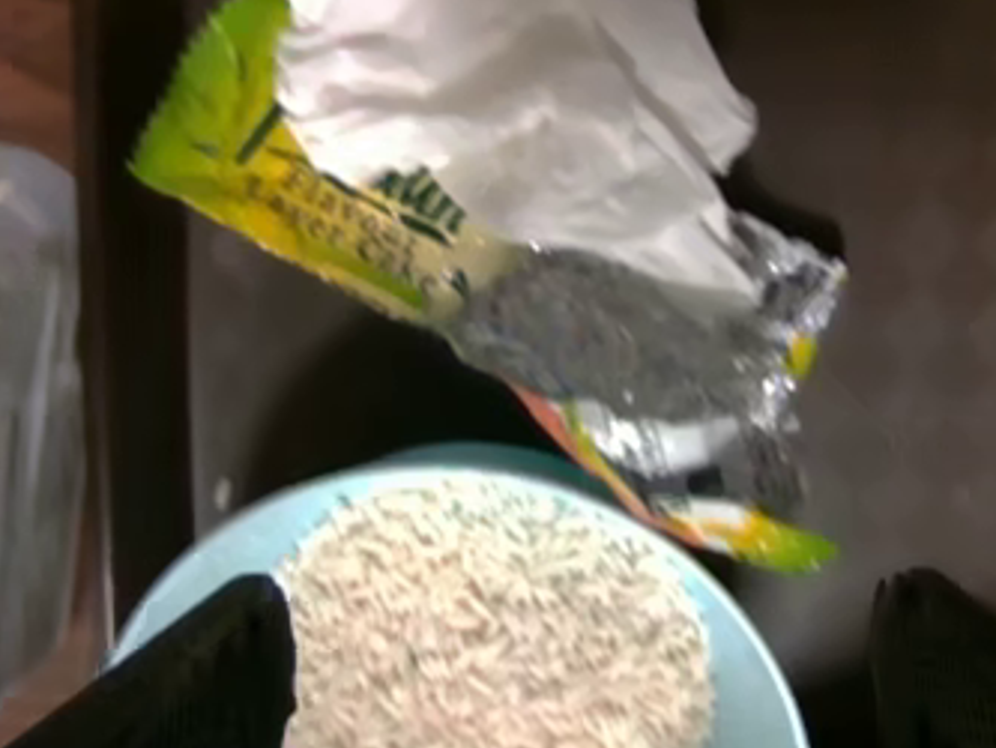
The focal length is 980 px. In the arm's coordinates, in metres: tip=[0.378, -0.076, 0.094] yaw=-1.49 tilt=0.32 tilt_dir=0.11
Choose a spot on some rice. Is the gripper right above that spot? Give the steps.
Rice: at (500, 635)
Where the gripper would land: (581, 466)
Gap right in the picture ≈ -0.016 m
Gap up in the picture ≈ -0.048 m
Picture right, in the arm's axes = (cos(yaw), sin(yaw)) = (cos(-1.49), sin(-1.49)) = (0.081, -0.997)
Picture up, in the arm's axes = (-sin(yaw), cos(yaw)) = (0.997, 0.081)
Move = gap right × picture right + gap up × picture up = -0.016 × (0.081, -0.997) + (-0.048) × (0.997, 0.081) = (-0.049, 0.012) m
Goal = tip + move = (0.378, -0.076) + (-0.049, 0.012) = (0.329, -0.064) m
Length of the move = √((-0.049)² + 0.012²) = 0.050 m
Lined up (within 0.02 m)? 0.050 ≥ 0.02, so no
